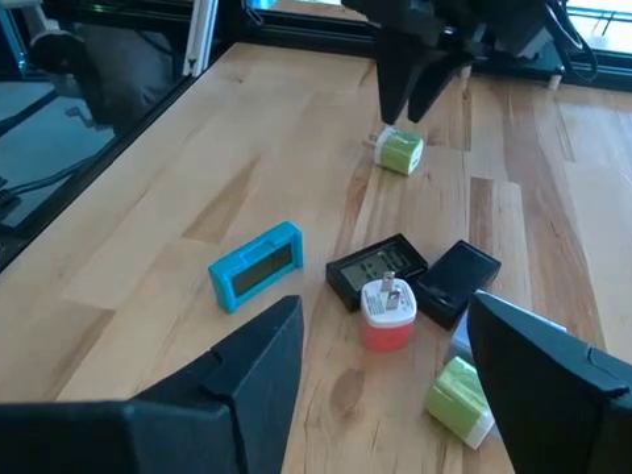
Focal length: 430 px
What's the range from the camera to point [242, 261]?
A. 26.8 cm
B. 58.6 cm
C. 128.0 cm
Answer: A
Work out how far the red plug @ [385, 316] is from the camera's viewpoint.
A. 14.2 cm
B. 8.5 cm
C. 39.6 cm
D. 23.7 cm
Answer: D
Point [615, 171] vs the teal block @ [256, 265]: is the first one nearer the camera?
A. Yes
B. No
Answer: B
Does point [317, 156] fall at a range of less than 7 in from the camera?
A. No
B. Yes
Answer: A
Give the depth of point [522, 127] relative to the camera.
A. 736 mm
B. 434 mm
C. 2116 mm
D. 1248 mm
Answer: B
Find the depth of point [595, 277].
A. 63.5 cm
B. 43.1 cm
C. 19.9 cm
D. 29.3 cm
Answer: D
